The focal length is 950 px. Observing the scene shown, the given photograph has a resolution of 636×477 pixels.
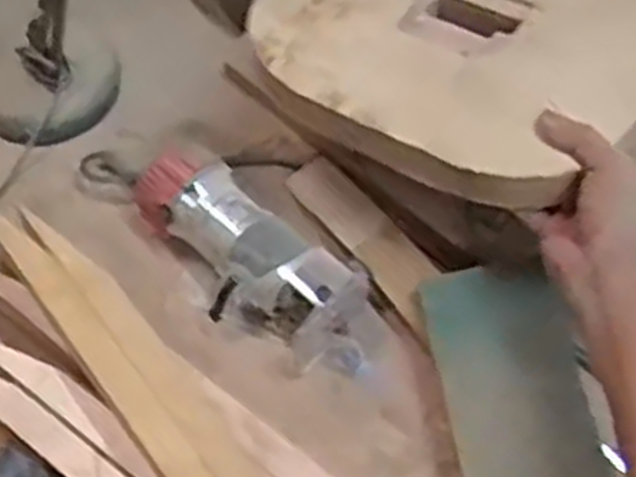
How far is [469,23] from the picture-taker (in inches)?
29.25

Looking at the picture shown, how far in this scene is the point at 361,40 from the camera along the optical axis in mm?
706

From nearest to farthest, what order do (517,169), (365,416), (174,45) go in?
(517,169) < (365,416) < (174,45)

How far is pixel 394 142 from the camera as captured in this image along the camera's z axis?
681 millimetres

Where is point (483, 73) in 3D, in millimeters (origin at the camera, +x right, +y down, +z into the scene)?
(118, -118, 697)

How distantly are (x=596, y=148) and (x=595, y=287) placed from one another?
0.10 m

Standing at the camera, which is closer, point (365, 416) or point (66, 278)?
point (66, 278)

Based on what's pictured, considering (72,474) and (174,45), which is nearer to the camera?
(72,474)

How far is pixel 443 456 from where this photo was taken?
75.3 cm

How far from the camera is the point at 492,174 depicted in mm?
653

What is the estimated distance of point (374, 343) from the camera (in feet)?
2.64

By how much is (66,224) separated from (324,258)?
0.25 meters

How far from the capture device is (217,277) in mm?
812

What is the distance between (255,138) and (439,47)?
0.863 ft

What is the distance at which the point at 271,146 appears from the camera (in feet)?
2.99

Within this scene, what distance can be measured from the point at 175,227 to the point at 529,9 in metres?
0.33

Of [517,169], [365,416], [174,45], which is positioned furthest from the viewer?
[174,45]

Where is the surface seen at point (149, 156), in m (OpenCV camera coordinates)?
(-0.160, -0.077, 0.892)

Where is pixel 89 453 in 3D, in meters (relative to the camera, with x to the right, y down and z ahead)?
(-0.170, 0.160, 0.692)

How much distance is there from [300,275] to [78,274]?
17.4 centimetres

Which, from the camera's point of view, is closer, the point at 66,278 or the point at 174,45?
the point at 66,278

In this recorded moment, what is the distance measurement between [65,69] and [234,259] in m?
0.27

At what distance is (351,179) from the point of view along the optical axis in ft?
2.76
